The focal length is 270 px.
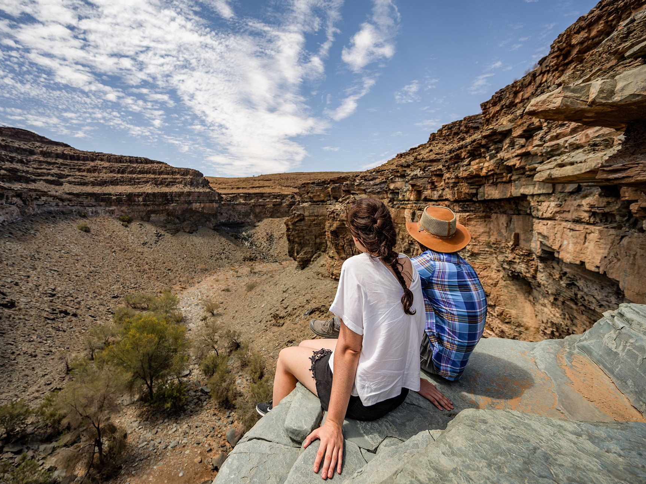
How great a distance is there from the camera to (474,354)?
3070 mm

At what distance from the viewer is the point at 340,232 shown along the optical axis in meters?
13.3

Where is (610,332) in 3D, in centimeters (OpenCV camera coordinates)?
(282, 89, 286)

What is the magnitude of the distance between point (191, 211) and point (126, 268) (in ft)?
46.8

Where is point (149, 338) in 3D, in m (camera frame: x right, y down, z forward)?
(-5.93, 3.26, 8.75)

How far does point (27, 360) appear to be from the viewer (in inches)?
381

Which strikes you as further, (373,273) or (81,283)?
(81,283)

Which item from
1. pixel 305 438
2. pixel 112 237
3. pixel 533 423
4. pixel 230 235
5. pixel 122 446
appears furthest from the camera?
pixel 230 235

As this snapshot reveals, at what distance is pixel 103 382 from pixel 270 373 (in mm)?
4922

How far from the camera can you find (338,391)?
1760 millimetres

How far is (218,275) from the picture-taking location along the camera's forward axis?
25456 mm

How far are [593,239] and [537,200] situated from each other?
1.43 m

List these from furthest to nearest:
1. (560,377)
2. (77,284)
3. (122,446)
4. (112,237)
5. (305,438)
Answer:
1. (112,237)
2. (77,284)
3. (122,446)
4. (560,377)
5. (305,438)

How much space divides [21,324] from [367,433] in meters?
17.0

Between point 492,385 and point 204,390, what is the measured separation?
9584mm

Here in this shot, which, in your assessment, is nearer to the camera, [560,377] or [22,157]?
[560,377]

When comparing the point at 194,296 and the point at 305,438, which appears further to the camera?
the point at 194,296

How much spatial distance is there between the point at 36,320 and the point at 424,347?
57.4 ft

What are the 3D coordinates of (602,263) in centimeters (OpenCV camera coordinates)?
(377, 29, 393)

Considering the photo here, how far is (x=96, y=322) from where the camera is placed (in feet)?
45.4

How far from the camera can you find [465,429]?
4.10ft

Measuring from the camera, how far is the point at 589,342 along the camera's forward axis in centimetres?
296

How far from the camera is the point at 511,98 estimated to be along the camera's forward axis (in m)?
7.57
